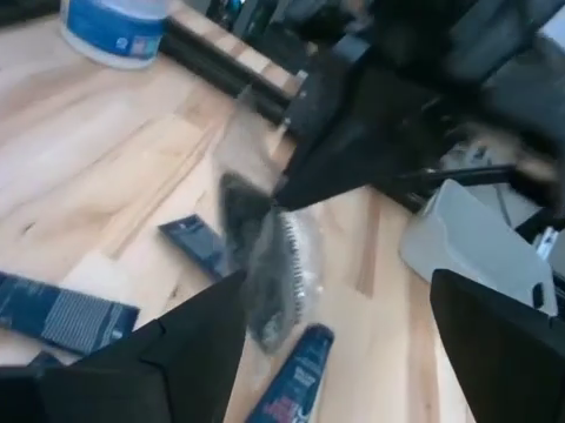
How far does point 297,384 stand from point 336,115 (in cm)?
21.6

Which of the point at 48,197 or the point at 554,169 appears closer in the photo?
the point at 554,169

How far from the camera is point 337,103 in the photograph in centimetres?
18.0

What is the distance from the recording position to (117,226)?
0.337 metres

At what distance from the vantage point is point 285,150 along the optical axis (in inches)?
21.25

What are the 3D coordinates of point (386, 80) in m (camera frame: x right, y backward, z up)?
(0.044, -0.156, 0.055)

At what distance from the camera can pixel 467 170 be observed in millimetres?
546

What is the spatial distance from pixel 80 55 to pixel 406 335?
49.5 cm

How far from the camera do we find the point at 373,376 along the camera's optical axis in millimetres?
357

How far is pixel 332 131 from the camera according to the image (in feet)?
0.599

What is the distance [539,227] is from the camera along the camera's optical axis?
559 mm

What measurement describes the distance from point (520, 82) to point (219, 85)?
492 mm

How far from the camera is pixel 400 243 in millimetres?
518

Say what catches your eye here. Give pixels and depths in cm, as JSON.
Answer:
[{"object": "packet", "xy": [270, 261], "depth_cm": 17.8}]

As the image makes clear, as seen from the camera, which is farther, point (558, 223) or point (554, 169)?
point (558, 223)

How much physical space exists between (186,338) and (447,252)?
446 millimetres

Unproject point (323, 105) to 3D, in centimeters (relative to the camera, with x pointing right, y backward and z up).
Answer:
(2.0, -18.7, 5.2)

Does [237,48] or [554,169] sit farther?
[237,48]
